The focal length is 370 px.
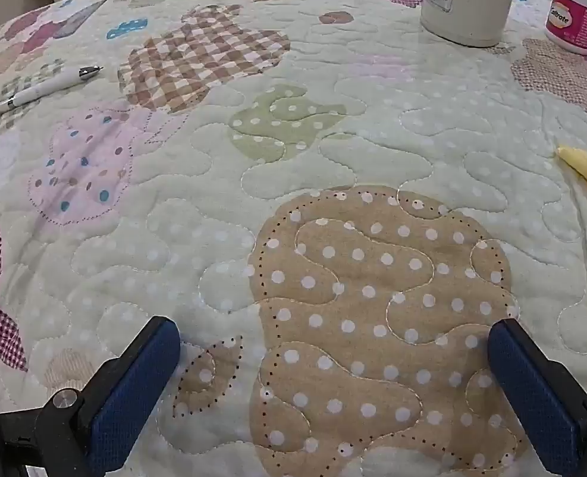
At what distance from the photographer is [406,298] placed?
0.117 meters

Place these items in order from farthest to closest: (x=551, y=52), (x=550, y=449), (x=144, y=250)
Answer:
(x=551, y=52), (x=144, y=250), (x=550, y=449)

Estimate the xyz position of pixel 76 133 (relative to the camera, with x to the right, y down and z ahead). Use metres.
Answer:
(-0.132, -0.061, 0.187)

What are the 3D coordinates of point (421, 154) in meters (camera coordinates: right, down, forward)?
(0.056, -0.037, 0.151)

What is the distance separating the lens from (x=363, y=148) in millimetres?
155

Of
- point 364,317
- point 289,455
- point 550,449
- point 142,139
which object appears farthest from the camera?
point 142,139

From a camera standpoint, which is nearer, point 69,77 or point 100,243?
point 100,243

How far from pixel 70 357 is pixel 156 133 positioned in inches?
4.57

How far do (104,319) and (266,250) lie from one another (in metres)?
0.067

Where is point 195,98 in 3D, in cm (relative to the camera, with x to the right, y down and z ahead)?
(-5.6, -7.7, 18.9)

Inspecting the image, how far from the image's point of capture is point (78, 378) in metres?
0.110

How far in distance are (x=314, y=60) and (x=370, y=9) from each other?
0.096 m

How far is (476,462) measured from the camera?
0.278ft

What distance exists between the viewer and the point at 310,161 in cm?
15.4

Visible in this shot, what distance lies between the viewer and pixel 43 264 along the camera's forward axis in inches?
5.43

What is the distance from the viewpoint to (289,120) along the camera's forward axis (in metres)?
0.170

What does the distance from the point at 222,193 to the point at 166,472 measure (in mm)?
108

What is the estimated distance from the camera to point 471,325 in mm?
109

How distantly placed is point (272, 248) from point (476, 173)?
0.092 metres

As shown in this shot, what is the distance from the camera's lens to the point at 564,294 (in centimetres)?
10.8

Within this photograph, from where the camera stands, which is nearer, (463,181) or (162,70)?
(463,181)

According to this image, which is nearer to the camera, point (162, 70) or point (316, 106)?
point (316, 106)

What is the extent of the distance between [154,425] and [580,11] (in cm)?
35.9
